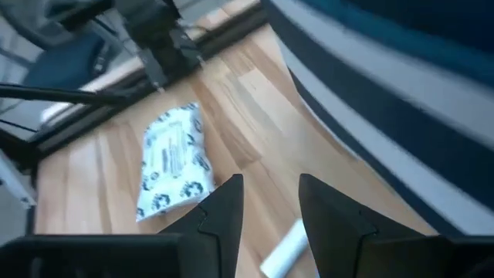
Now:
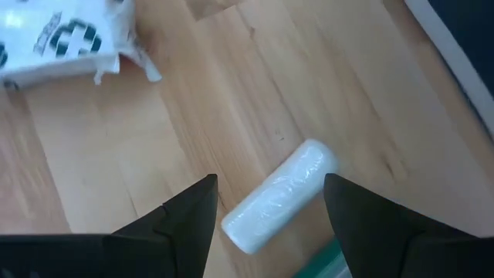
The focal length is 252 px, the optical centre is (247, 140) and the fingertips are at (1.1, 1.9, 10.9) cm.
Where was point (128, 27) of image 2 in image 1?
[212, 180]
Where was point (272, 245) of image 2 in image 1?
out of view
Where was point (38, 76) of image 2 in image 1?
[176, 207]
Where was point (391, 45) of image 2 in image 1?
[338, 164]
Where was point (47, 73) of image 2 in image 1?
[180, 205]
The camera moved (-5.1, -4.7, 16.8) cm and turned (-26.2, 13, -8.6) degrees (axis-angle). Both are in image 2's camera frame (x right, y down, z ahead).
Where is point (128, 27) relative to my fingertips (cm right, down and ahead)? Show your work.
Match in image 1: (212, 180)
Lens distortion: small
Corrected for the turn = (212, 180) rotated by (26.2, -13, 8.6) degrees = (150, 50)
Shift in y = 50 - 27 = 23 px
Pixels from centre = 50 - 140 = -90 px
Depth = (focal length * move down - pixels from centre * move ahead) / shift = (252 * (-4.7) - (-90) * 16.8) / 23 = (-1184.4 - (-1512)) / 23 = 327.6 / 23 = 14.2 cm
Right of the camera ~ -6.9 cm
Down from the camera ~ -6.5 cm
From the fingertips = (right, down, depth) - fingertips = (-6.9, -6.5, 14.2) - (1.1, 1.9, 10.9) = (-8.0, -8.4, 3.3) cm
Is that point where the fingertips would close? no
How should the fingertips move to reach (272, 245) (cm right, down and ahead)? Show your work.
Match in image 1: out of view, so can't triangulate
Depth by eye ~ 15.9 cm
Right of the camera = (x - centre x) * depth / focal length = (272 - 247) * 15.9 / 252 = 1.6 cm
Down from the camera = (y - centre y) * depth / focal length = (245 - 140) * 15.9 / 252 = 6.6 cm
From the fingertips = (right, down, depth) - fingertips = (1.6, 6.6, 15.9) - (1.1, 1.9, 10.9) = (0.5, 4.7, 5.0) cm
Is that point where the fingertips would close? no
